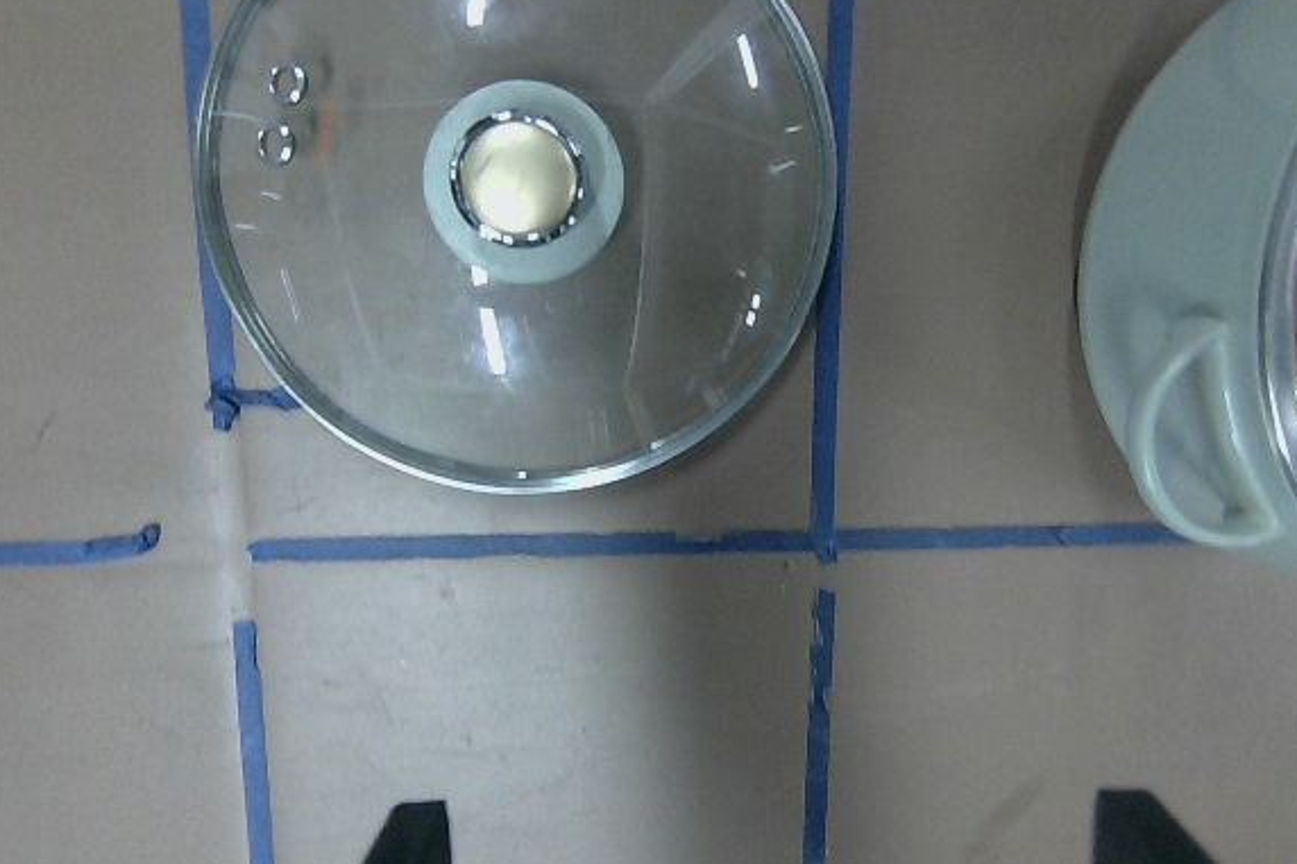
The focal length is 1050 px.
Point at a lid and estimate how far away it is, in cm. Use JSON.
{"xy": [676, 307], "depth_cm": 42.0}
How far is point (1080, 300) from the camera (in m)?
0.40
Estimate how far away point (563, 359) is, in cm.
42.1
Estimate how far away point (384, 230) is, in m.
0.41
